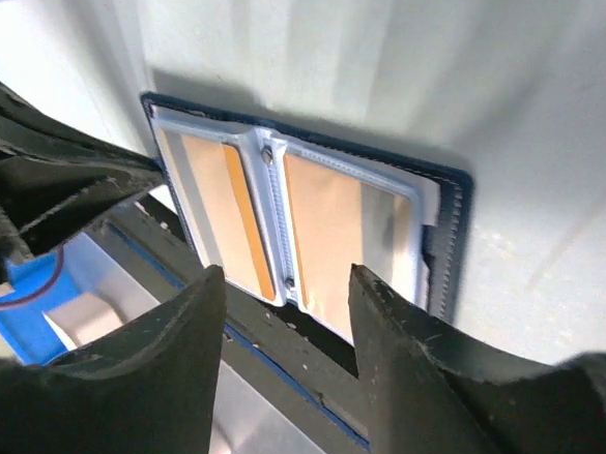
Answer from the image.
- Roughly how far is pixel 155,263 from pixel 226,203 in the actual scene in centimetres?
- 17.1 cm
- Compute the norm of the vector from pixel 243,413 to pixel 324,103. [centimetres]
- 34.9 cm
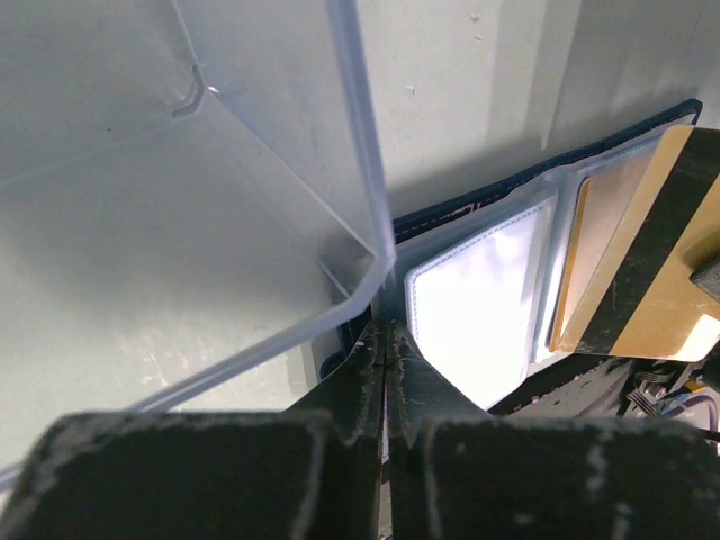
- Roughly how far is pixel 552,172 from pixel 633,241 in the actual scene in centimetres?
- 3.2 cm
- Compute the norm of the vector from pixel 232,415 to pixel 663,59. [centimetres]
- 17.7 cm
